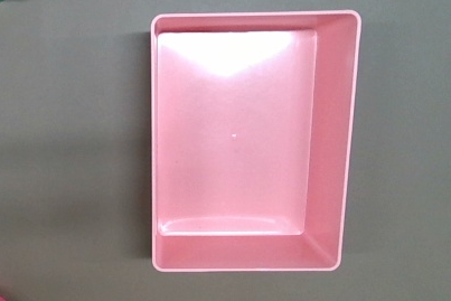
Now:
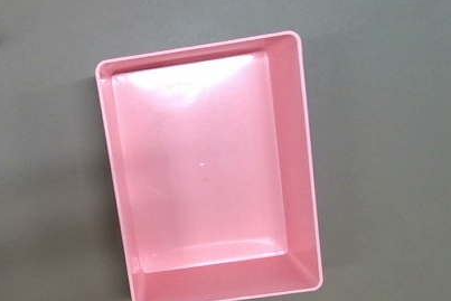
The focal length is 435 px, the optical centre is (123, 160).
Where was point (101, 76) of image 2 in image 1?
[155, 31]
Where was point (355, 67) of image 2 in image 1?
[401, 59]
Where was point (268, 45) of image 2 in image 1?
[320, 24]
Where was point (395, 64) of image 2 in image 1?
[441, 61]
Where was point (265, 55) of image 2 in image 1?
[315, 34]
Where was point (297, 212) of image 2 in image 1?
[322, 194]
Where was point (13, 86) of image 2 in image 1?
[57, 31]
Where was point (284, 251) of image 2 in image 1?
[301, 231]
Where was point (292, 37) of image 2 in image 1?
[353, 17]
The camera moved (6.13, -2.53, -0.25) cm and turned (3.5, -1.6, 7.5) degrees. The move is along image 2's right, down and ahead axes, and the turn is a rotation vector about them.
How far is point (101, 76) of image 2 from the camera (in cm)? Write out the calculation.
Match in image 1: (155, 31)
Lens distortion: small
Without the rotation = (155, 31) rotated by (-3.5, 1.6, -7.5) degrees = (151, 55)
Shift in x = 151 - 101 = 50 px
Pixels from centre = 151 - 123 = 28 px
Depth = (focal length * move right - pixels from centre * move ahead) / shift = (435 * 6.13 - 28 * (-0.25)) / 50 = (2666.55 - (-7)) / 50 = 2673.55 / 50 = 53.5 cm
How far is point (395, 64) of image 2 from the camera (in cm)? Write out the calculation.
Match in image 1: (441, 61)
Lens distortion: too large to triangulate
Depth by eye ~ 58.8 cm
